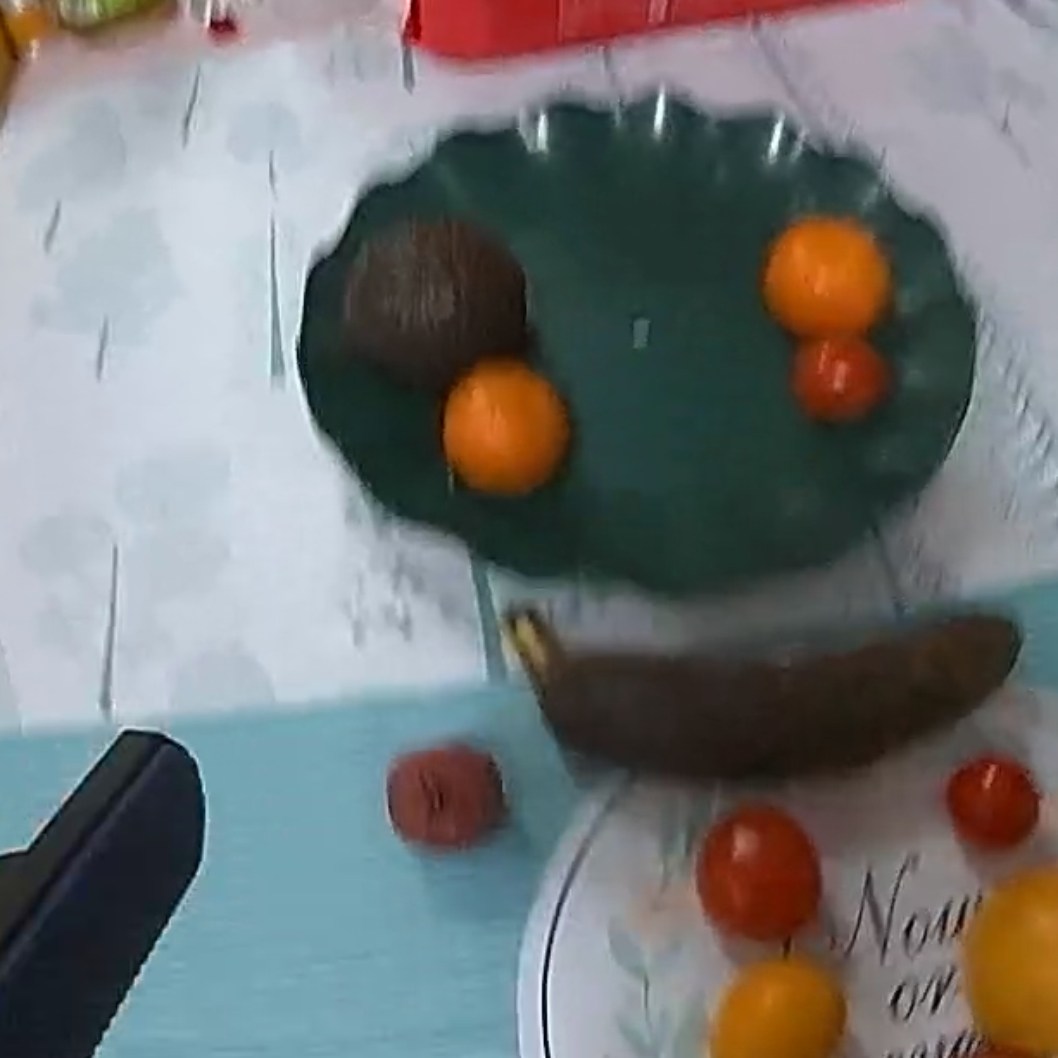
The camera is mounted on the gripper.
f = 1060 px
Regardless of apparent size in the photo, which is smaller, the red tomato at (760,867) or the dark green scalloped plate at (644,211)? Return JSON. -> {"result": "red tomato"}
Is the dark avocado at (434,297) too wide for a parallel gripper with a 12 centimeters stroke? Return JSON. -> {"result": false}
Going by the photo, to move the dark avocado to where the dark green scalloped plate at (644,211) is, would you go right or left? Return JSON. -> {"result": "right"}
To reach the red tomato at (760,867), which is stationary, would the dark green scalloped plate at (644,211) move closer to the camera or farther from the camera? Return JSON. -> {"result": "closer"}
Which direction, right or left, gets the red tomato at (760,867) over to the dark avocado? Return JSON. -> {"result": "left"}
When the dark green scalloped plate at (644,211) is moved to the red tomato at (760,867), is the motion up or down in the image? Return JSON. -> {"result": "down"}
